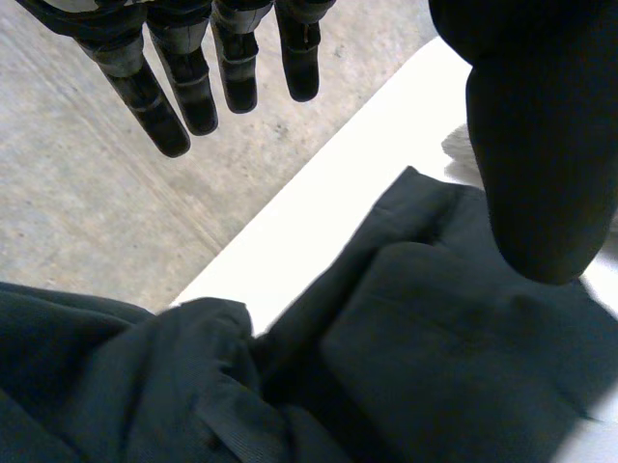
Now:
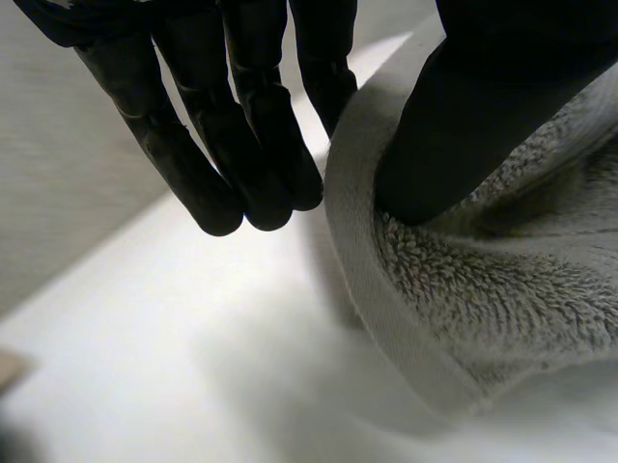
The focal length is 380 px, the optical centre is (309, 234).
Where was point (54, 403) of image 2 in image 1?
out of view
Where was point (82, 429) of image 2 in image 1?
out of view
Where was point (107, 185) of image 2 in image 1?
[165, 236]
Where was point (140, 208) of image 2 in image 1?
[205, 259]
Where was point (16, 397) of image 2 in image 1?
out of view
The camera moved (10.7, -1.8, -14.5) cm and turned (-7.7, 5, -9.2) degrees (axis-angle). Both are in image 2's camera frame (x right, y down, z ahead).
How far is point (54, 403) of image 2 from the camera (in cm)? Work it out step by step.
In image 1: out of view, so can't triangulate
Estimated depth ≈ 32.7 cm
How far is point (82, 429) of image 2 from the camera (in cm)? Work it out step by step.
In image 1: out of view, so can't triangulate
Estimated depth ≈ 29.1 cm
